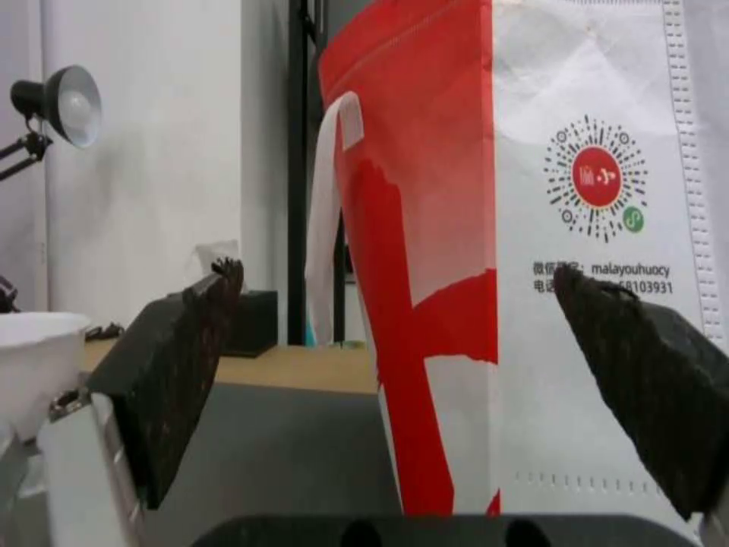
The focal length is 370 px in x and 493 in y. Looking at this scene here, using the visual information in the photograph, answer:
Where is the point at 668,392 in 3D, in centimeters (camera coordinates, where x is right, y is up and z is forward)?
(6.4, -2.0, 7.9)

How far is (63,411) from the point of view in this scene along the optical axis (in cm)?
6.8

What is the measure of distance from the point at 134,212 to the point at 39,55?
38.1 centimetres

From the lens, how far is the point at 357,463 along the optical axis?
39.5cm

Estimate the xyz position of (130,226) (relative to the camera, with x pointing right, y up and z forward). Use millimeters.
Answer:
(-603, 84, 928)

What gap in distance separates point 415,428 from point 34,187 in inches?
45.45

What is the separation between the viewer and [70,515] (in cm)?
5.5

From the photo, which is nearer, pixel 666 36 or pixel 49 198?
pixel 666 36

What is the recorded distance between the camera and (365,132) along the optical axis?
23.2 cm

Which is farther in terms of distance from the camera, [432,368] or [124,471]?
[432,368]

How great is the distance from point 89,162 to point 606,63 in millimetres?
1137

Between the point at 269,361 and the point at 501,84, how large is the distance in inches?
25.27

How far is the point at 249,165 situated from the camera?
3.029 feet

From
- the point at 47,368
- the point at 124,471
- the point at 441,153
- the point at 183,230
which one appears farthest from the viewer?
the point at 183,230

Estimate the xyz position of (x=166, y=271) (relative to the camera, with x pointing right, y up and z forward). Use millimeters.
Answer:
(-501, -1, 914)

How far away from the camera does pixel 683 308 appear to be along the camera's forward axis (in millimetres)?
162

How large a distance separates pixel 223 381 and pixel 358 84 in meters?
0.507

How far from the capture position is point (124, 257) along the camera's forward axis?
3.058 ft

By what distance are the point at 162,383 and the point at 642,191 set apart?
0.199m

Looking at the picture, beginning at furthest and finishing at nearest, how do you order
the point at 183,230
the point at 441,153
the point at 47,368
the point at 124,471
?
the point at 183,230
the point at 47,368
the point at 441,153
the point at 124,471

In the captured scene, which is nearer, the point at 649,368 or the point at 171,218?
the point at 649,368

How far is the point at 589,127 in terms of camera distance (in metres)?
0.176

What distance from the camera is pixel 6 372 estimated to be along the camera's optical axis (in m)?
0.378
